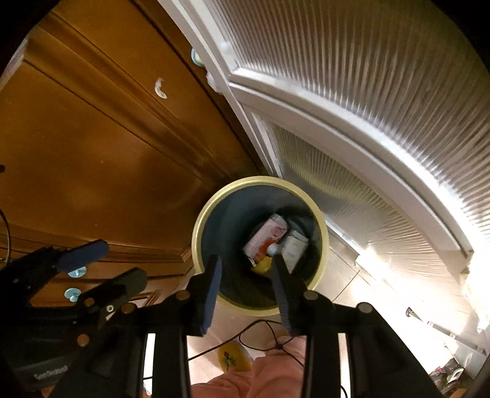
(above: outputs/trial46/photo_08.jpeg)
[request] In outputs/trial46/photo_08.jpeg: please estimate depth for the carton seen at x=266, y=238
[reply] 44.1 cm
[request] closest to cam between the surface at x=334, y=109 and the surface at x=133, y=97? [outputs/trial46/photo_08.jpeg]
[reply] the surface at x=334, y=109
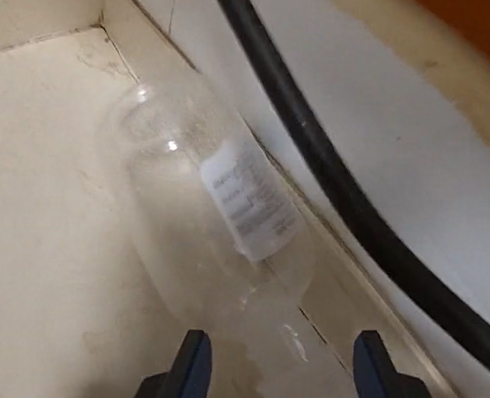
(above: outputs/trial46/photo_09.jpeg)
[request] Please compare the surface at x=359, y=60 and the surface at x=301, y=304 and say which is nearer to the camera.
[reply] the surface at x=359, y=60
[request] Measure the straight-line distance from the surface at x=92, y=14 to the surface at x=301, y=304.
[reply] 25.7 cm
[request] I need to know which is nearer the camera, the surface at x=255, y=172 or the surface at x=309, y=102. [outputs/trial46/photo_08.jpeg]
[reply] the surface at x=309, y=102
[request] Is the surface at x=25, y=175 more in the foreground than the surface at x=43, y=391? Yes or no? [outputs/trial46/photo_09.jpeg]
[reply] no
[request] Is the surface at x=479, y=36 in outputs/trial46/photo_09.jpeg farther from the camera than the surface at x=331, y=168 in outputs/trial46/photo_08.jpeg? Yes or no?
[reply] no
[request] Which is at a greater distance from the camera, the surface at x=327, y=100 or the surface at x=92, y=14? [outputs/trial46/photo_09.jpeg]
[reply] the surface at x=92, y=14
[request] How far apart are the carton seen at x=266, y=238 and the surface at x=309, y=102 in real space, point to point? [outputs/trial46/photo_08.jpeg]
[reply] 36.2 cm
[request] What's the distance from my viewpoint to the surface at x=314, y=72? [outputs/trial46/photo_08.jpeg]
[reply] 8.6 cm
